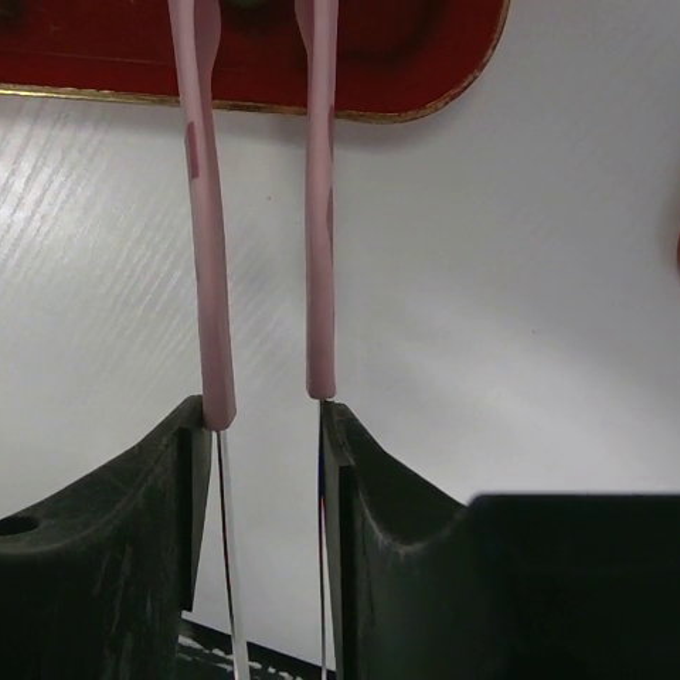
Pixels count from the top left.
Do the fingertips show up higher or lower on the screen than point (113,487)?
The fingertips are higher in the picture.
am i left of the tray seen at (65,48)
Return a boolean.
False
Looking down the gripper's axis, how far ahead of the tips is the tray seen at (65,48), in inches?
Only counting the approach direction, the tray seen at (65,48) is forward of the fingertip plane by 3.4 inches.
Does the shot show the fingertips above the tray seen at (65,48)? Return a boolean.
False.
